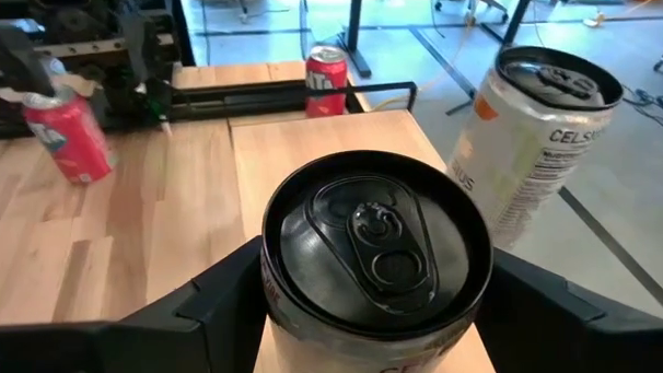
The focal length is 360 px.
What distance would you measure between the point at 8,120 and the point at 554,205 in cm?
198.8

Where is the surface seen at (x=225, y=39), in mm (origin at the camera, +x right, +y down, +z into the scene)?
(-794, -1105, 2681)

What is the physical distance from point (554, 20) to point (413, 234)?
14.170 ft

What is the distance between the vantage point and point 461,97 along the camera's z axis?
2.339 m

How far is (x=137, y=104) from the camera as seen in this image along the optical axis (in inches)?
22.31

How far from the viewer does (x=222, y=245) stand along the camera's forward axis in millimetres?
439

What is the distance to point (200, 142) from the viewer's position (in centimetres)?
56.8

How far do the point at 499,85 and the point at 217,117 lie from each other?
538 millimetres

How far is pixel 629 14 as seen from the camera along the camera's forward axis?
3664 millimetres

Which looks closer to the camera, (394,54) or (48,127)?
(48,127)

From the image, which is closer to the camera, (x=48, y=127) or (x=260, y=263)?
(x=260, y=263)

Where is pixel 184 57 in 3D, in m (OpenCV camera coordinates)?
(-0.586, -0.515, 1.421)

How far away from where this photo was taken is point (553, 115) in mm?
142

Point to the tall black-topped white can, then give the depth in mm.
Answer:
(372,265), 79 mm

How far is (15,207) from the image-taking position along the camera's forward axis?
1.509 ft

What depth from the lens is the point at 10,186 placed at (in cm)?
48.2

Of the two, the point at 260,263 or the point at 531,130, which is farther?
the point at 531,130

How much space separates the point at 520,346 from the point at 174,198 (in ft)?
1.590
